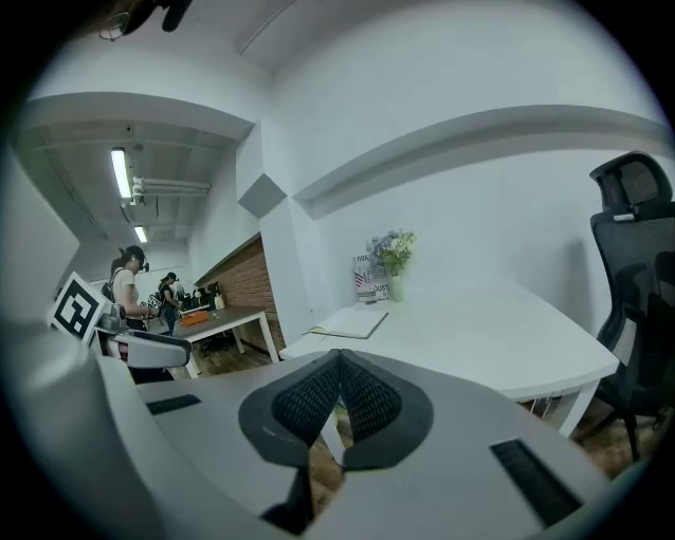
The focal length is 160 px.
Operator: How far is point (210,237) from where the picture was taken, in centimetres? No need to be exact. Number only.
Robot: 233
Operator: Is point (372,406) more in the foreground than point (231,264)? Yes or no?
Robot: yes
Operator: Estimate how far from the lens point (439,318) is. Measure in centimetres. No need to be exact. Number only.
Robot: 44
Operator: Given point (372,415) and point (413,320), return the one closer to the camera.
Robot: point (372,415)
Operator: Point (403,161) — depth, in centimetres? No need to be exact. Number only.
Robot: 70
Operator: How far is point (372,415) to point (403,161), in centimetres? No need to be exact. Number only.
Robot: 96
